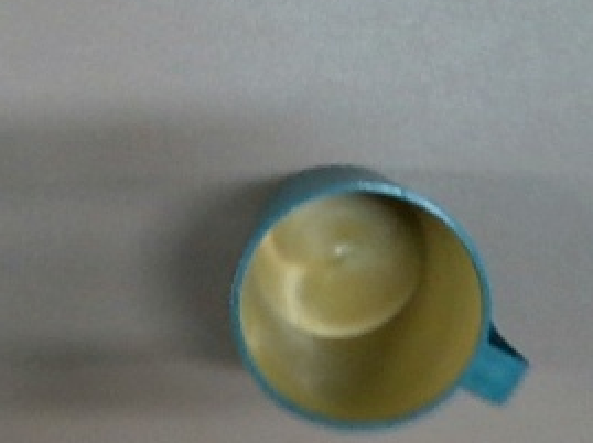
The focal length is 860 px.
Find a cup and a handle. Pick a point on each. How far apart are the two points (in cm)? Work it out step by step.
Cup: at (362, 296), depth ≈ 36.2 cm
Handle: at (494, 373), depth ≈ 30.3 cm
Difference in the image plane ≈ 4.7 cm
Depth difference = 36.2 − 30.3 = 5.9 cm
Total distance = √(difference in the image plane² + depth difference²) = √(4.7² + 5.9²) = 7.5 cm
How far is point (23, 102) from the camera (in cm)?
35.0
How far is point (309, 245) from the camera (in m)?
0.357
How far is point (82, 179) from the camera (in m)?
0.356
